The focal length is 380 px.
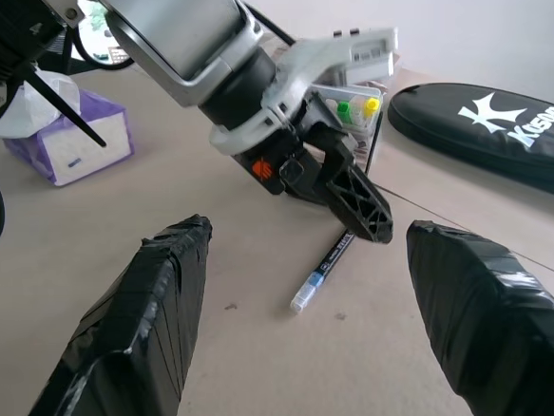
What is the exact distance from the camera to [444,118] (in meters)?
0.448

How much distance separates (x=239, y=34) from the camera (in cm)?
17.7

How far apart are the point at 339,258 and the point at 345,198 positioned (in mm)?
74

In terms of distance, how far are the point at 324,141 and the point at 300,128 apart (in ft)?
0.051

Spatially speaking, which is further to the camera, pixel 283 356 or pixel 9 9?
pixel 283 356

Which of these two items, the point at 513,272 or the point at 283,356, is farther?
the point at 283,356

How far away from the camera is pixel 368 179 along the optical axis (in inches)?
8.99

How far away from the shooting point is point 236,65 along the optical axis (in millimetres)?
180

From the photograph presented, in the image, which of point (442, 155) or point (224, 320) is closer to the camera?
point (224, 320)

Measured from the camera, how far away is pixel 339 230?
0.313 m

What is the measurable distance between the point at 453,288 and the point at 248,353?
166 mm

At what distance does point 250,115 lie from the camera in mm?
195

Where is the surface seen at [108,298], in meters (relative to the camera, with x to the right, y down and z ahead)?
(-0.029, 0.016, 0.064)

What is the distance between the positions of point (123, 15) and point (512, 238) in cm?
32.5

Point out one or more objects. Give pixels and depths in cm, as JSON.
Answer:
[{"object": "pen holder", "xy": [354, 107], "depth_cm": 28.8}]

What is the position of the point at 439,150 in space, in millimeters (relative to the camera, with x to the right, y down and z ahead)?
(193, -69, 443)

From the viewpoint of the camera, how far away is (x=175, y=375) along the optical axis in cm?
7.3

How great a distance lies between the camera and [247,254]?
0.285m
